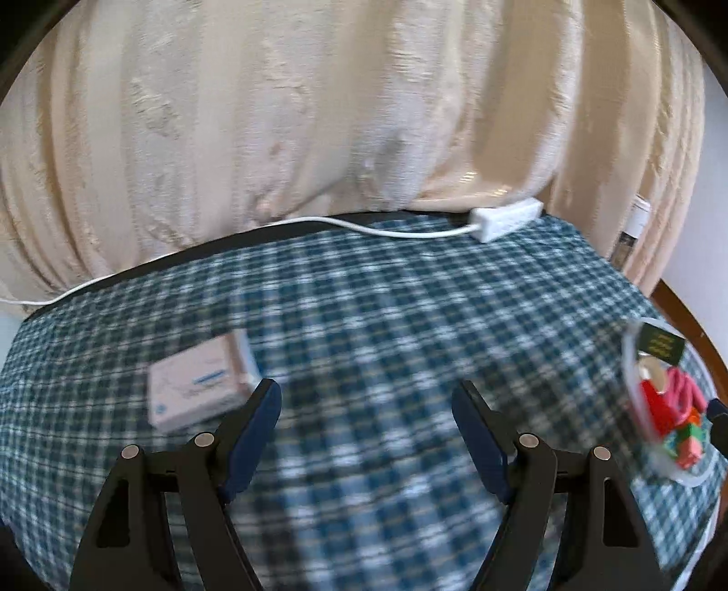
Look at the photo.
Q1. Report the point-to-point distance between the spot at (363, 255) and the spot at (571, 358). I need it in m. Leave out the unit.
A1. 0.268

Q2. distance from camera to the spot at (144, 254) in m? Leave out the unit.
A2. 0.340

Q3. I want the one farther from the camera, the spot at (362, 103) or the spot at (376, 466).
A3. spot at (362, 103)

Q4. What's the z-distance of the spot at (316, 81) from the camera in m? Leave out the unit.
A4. 0.258

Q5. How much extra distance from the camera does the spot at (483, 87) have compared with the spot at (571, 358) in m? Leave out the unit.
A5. 0.084

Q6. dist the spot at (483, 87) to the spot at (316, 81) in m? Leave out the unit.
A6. 0.259

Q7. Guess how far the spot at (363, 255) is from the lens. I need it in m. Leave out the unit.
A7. 0.344

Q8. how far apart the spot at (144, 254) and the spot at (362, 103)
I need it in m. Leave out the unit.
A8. 0.388

